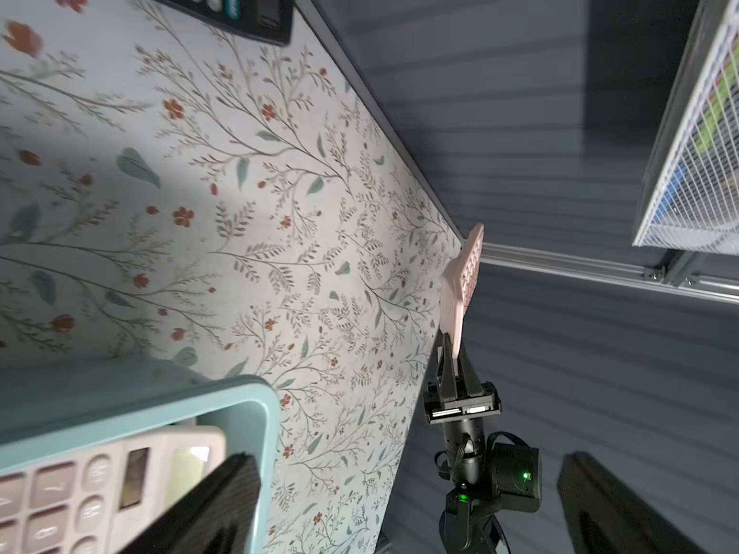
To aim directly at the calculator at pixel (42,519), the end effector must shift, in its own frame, down.
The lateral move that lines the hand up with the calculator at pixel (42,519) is 179 mm left.
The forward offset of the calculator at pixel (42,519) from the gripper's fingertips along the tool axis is 32 mm.
